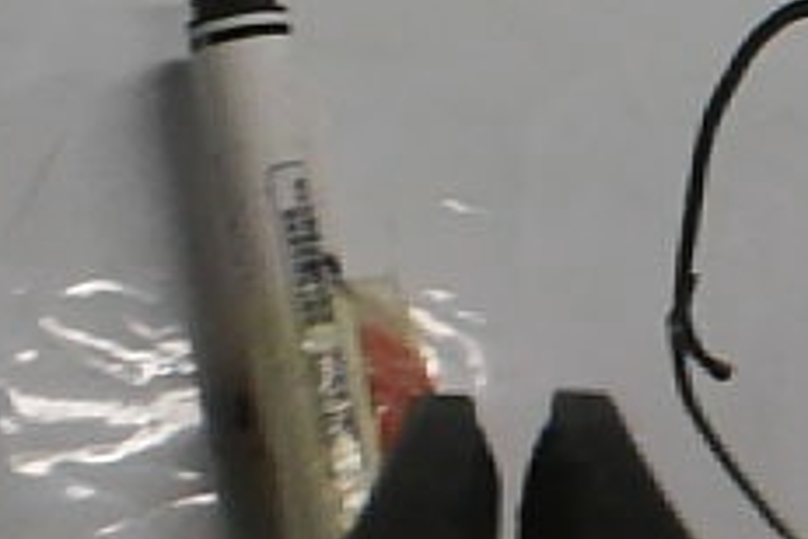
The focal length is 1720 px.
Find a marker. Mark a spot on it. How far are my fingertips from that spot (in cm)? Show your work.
Where the fingertips would meet: at (509, 519), depth ≈ 11.6 cm
Marker: at (292, 309), depth ≈ 24.8 cm
Ahead = object depth − fingertip depth = 24.8 − 11.6 = 13.2 cm
Right of the fingertips ≈ -3.2 cm
Down from the fingertips ≈ 0.7 cm
Total distance = √(ahead² + right² + down²) = √(13.2² + (-3.2)² + 0.7²) = 13.6 cm
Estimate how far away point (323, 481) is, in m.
0.243
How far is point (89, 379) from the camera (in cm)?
25.3
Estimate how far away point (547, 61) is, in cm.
29.0
